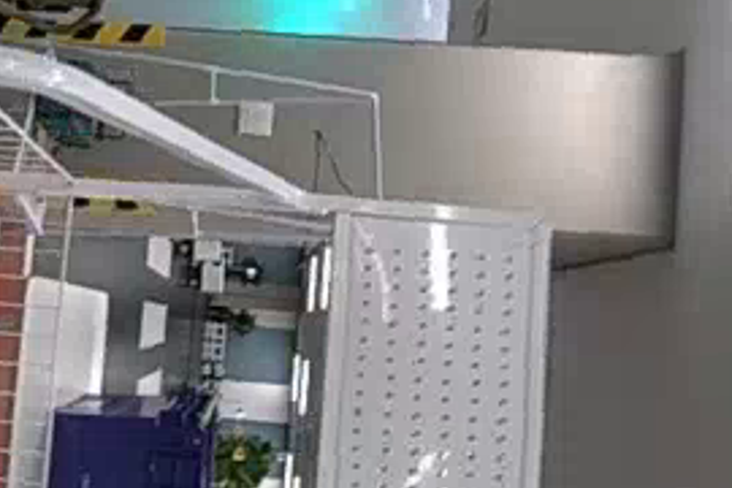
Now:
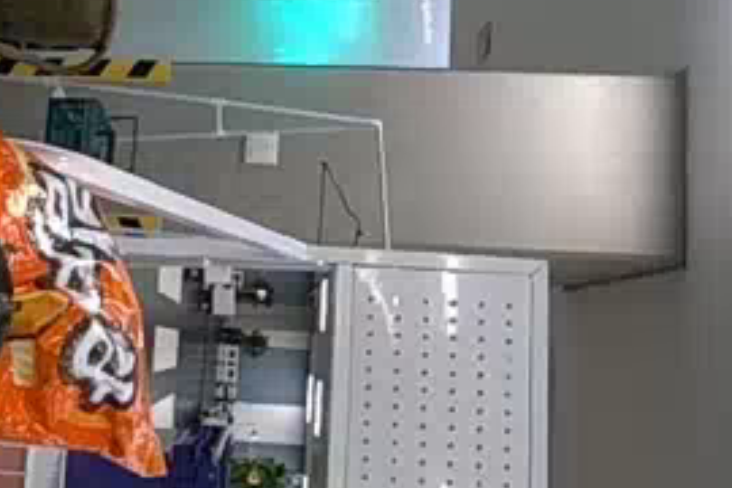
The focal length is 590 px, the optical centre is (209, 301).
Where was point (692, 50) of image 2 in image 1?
[688, 29]
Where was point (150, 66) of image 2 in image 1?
[144, 31]
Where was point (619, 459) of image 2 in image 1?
[600, 437]
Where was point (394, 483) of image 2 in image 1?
[386, 437]
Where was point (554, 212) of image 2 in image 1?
[547, 190]
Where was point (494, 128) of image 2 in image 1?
[490, 104]
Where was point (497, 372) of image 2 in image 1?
[495, 327]
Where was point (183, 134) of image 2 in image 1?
[176, 101]
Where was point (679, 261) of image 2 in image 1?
[668, 242]
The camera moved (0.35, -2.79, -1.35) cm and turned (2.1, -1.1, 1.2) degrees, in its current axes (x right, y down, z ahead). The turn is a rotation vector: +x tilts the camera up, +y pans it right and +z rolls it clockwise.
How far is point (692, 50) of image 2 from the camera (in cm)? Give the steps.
Same point in image 1: (688, 29)
Lens distortion: too large to triangulate
Estimated depth ≈ 210.6 cm
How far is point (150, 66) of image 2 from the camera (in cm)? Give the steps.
Same point in image 1: (144, 31)
Lens distortion: small
With the camera's turn undone = (144, 31) rotated by (-2.1, 1.1, -1.2) degrees = (151, 59)
Shift in y = 59 - 66 = -7 px, too small to triangulate
Estimated depth ≈ 230.3 cm
